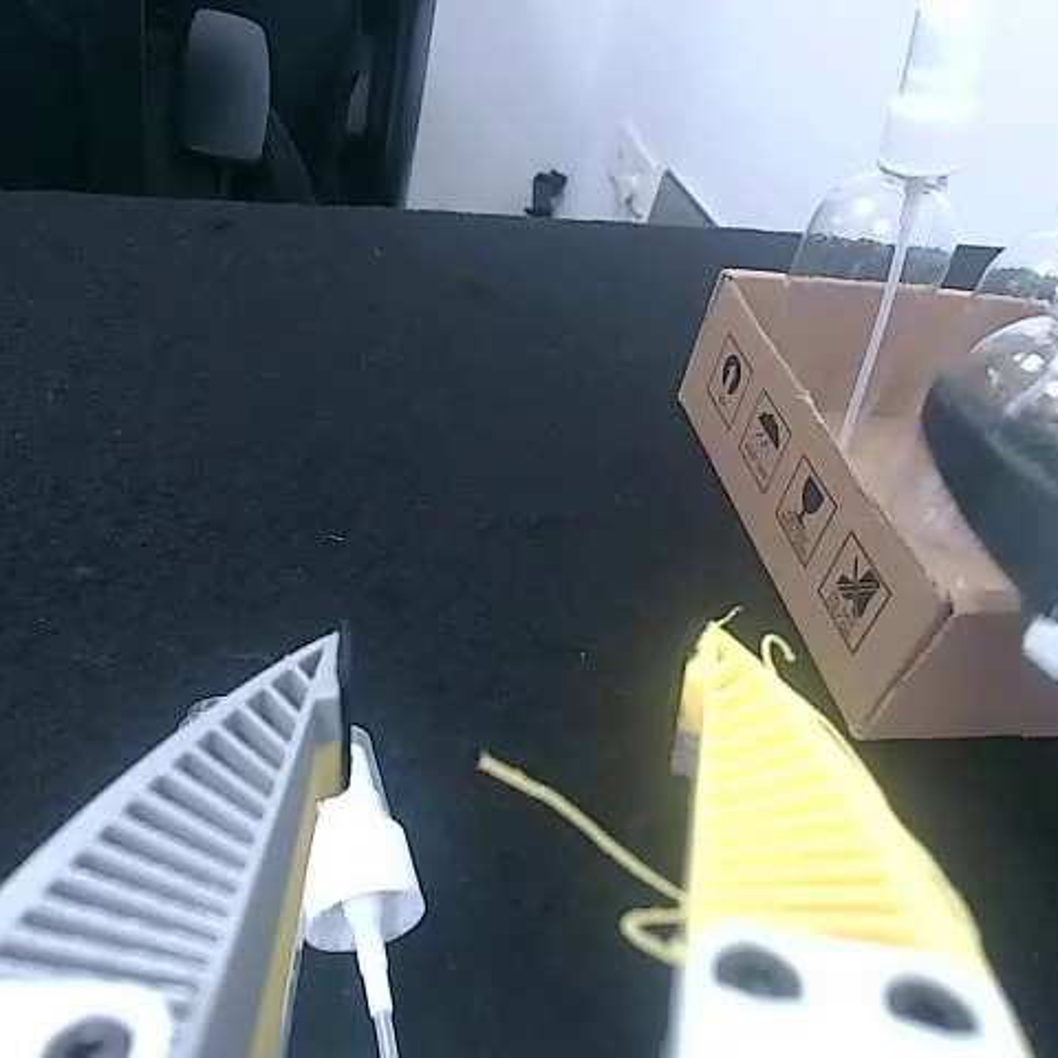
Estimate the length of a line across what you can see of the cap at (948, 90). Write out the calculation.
Physical size ≈ 1.9 cm
Endpoints: (903, 81), (974, 95)
Apparent size = √((974 − 903)² + (95 − 81)²) = 72 px
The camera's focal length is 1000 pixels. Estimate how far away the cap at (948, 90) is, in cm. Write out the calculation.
Distance from the camera = focal length × physical size ÷ apparent size = 1000 × 1.9 ÷ 72 = 26.4 cm
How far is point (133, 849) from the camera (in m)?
0.094
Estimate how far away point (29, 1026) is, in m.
0.070
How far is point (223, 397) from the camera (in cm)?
32.8
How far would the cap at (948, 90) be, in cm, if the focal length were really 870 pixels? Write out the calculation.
Distance from the camera = focal length × physical size ÷ apparent size = 870 × 1.9 ÷ 72 = 23.0 cm
